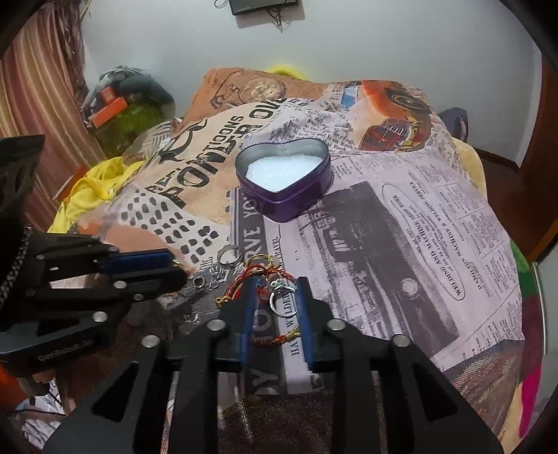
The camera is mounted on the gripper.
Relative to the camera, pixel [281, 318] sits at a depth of 13.0 centimetres.
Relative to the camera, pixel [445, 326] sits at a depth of 9.3 centimetres.
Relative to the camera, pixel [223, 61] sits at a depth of 108.4 centimetres.
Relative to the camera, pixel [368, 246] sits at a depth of 15.2 centimetres.
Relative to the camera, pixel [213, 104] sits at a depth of 51.0 centimetres.
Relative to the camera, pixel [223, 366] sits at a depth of 6.1 centimetres.
